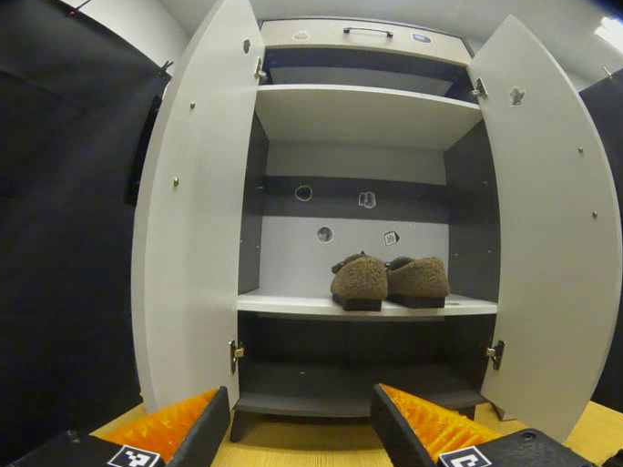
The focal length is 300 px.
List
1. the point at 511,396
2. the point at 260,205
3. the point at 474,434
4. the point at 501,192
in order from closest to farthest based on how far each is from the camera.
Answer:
1. the point at 474,434
2. the point at 511,396
3. the point at 501,192
4. the point at 260,205

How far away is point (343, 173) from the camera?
75.2 cm

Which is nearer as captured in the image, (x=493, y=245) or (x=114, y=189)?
(x=493, y=245)

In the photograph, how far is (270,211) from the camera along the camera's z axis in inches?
29.14

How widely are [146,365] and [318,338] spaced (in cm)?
51.0

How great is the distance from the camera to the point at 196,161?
0.284 metres

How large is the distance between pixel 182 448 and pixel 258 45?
64.7 cm

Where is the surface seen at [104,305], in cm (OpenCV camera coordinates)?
(-71.8, 25.9, 79.0)

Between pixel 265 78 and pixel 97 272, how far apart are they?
839mm

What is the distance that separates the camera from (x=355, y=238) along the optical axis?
2.398 feet

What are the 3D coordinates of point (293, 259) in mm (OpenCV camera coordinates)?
(-45, 75, 725)

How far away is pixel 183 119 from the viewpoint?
242 mm

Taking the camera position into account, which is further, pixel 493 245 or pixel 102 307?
pixel 102 307

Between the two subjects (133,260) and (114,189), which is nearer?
(133,260)

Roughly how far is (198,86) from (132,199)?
0.900m

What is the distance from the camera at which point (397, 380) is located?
1.598 ft

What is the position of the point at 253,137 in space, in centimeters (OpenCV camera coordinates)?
(-11.9, -22.9, 57.3)

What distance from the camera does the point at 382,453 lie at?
0.356 metres

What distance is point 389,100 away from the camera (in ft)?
1.672

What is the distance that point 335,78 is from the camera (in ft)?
2.072

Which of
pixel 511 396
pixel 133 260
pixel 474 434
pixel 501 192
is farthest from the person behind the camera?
pixel 501 192

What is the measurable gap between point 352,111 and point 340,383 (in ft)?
2.055

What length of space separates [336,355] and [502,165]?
587 millimetres
